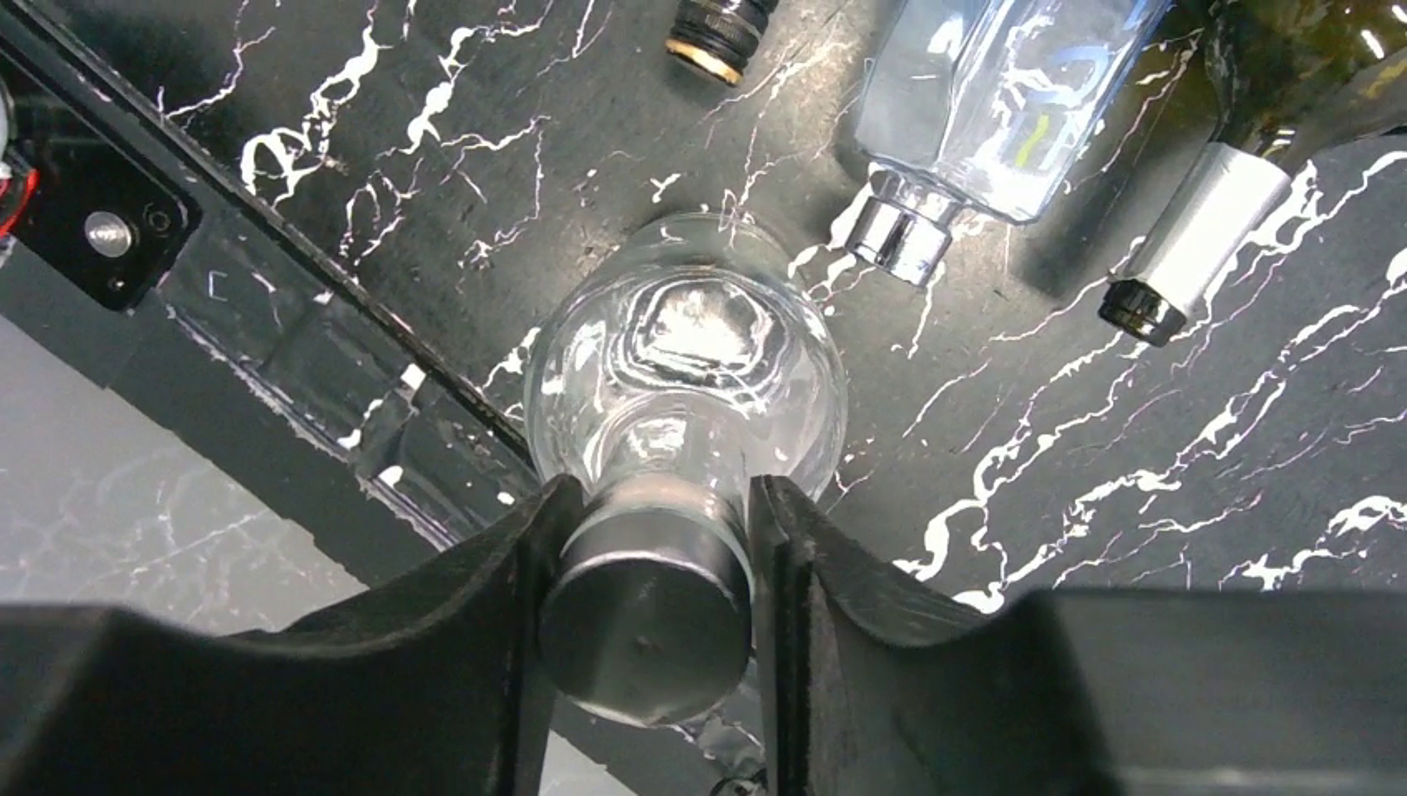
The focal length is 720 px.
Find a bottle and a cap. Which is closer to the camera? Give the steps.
Bottle: at (1306, 57), depth ≈ 22.8 cm
Cap: at (647, 606), depth ≈ 10.7 cm
Compare the depths: 10.7 < 22.8
Closer to the camera: cap
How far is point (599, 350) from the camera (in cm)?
17.7
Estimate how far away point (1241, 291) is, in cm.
31.4
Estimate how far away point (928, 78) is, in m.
0.229
